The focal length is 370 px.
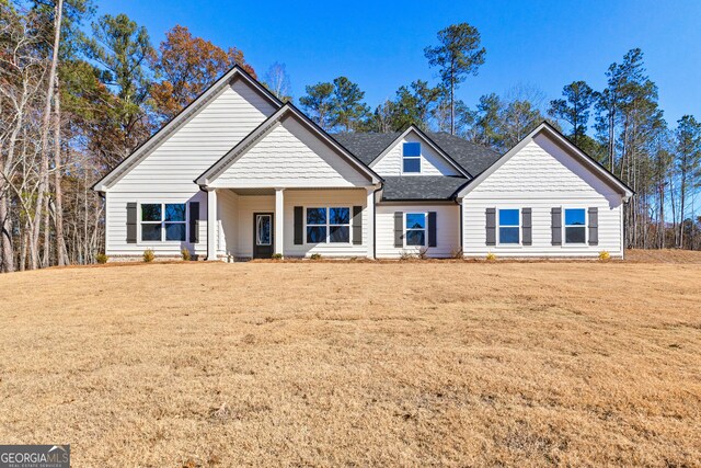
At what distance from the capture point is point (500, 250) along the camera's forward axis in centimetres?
1570

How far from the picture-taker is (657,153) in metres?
37.0

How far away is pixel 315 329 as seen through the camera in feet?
16.7

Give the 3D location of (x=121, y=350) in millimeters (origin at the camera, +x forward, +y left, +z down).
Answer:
(4328, 2678, 1355)

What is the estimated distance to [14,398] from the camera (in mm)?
3170

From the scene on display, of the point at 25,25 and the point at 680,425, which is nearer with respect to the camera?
the point at 680,425

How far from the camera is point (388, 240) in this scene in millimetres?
16531

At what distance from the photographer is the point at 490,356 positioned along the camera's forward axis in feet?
13.3

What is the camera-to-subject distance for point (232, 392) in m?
3.21

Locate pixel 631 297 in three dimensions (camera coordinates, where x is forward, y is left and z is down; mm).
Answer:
(7156, -5420, 1226)

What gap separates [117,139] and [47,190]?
29.8 feet

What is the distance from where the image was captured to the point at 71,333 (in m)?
5.02

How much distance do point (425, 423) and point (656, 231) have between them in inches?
2018

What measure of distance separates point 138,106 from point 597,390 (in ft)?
98.4

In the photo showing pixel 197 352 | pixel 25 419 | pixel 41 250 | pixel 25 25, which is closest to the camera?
pixel 25 419

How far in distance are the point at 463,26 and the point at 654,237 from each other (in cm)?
3169

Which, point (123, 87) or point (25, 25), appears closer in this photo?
point (25, 25)

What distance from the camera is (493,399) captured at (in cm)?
307

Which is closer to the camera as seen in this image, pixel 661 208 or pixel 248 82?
pixel 248 82

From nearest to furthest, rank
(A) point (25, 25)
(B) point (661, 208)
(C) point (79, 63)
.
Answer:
1. (A) point (25, 25)
2. (C) point (79, 63)
3. (B) point (661, 208)

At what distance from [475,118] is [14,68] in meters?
35.8

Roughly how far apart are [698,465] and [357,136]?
66.9ft

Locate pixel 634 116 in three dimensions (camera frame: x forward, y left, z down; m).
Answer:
(33.19, -25.43, -10.49)
